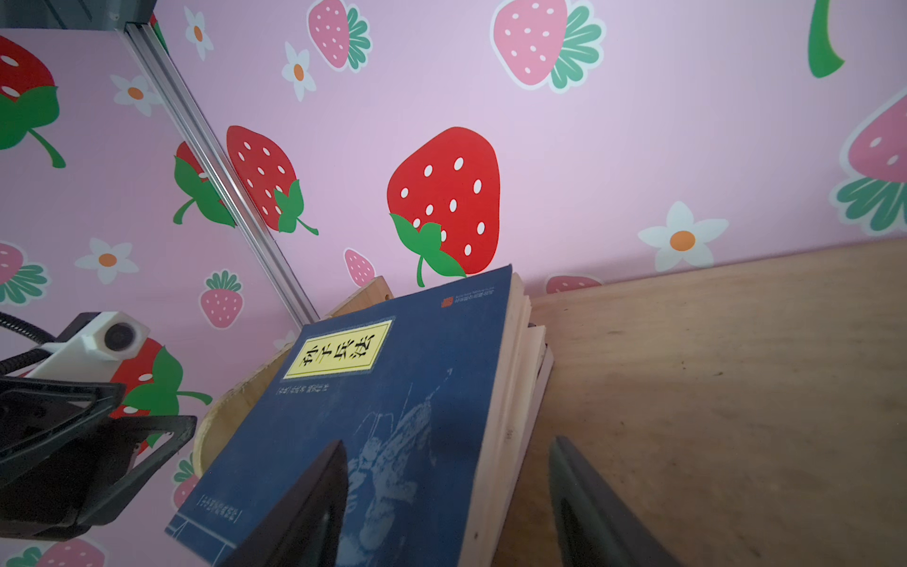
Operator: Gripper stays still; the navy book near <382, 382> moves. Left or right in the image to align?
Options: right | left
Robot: right
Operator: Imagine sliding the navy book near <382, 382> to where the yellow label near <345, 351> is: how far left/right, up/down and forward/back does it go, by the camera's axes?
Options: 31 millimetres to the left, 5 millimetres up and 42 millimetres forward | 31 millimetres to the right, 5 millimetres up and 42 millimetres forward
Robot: 31 millimetres to the left, 5 millimetres up and 42 millimetres forward
